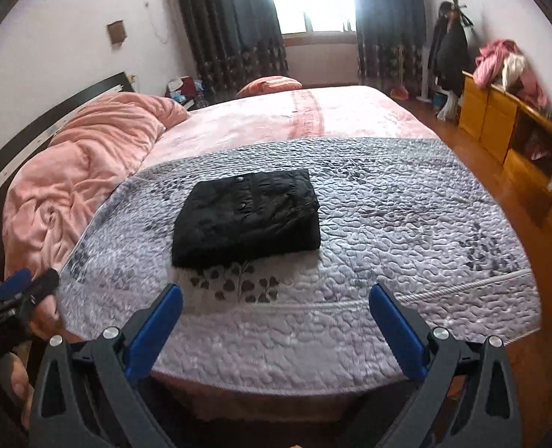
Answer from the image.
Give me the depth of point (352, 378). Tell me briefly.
From where the picture was taken, point (352, 378) is about 29cm away.
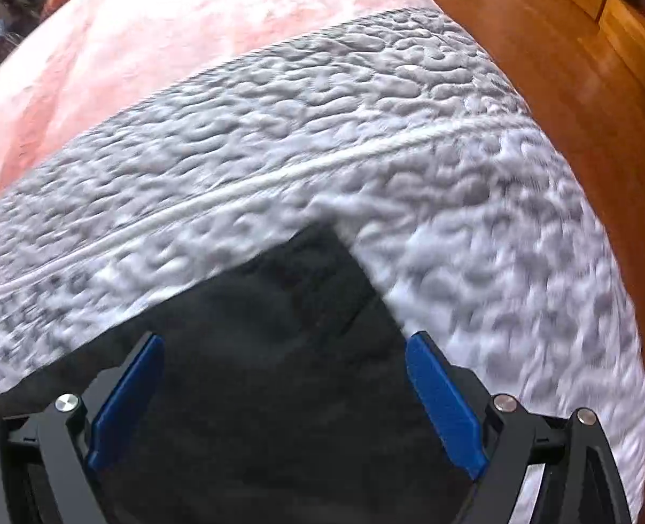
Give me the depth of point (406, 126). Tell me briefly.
From where the picture was taken, point (406, 126) is about 23cm away.
